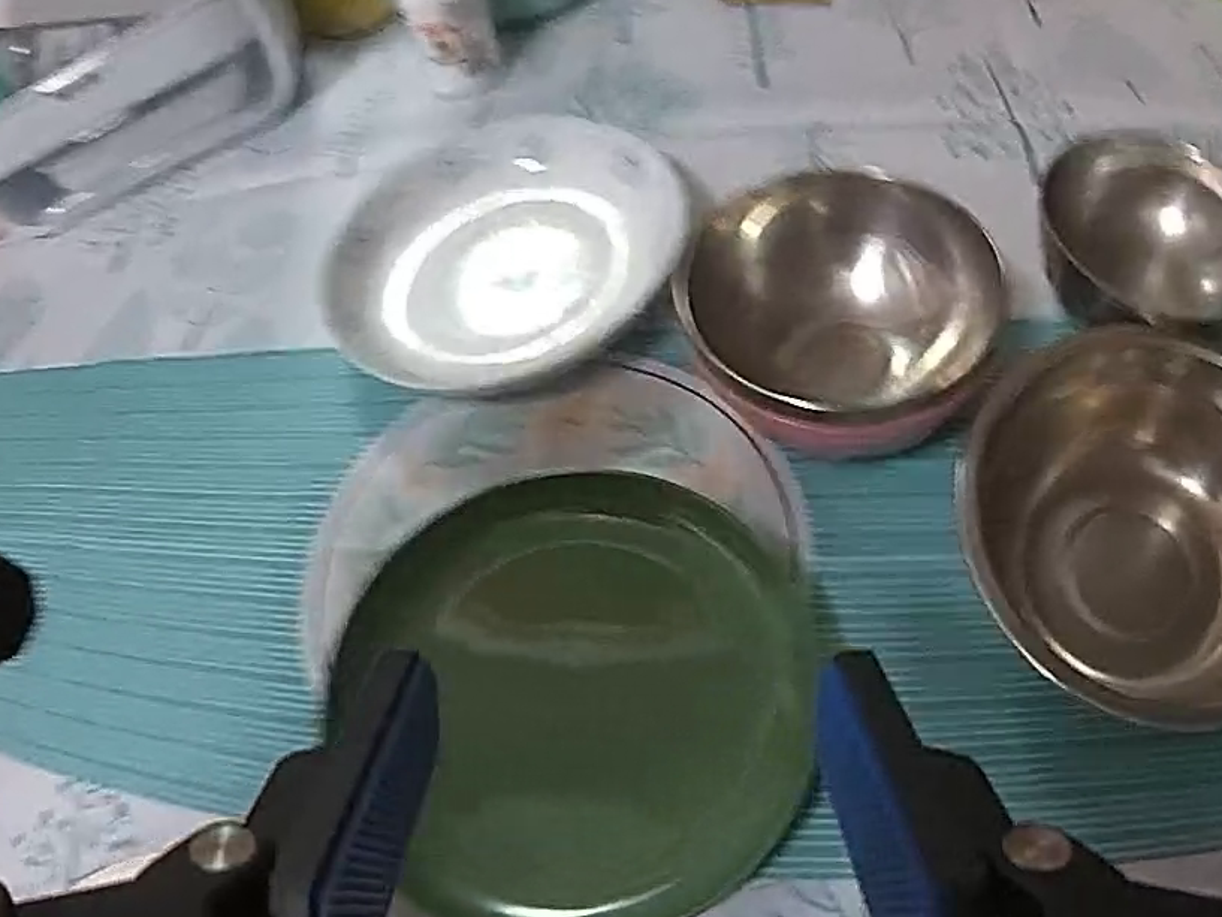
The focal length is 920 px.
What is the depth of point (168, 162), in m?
0.554
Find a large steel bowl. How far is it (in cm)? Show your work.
Location: (850, 296)
Opposite edges: (673, 294), (1004, 294)
Span in the image = 1004 - 673 = 331 px
Actual span: about 12.0 cm
Depth = focal length * actual span / span in the image = 920 * 12.0 / 331 = 33.4 cm
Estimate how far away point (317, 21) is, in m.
0.609
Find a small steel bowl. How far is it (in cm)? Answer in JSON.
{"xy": [1158, 235], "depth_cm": 34.2}
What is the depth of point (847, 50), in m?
0.503
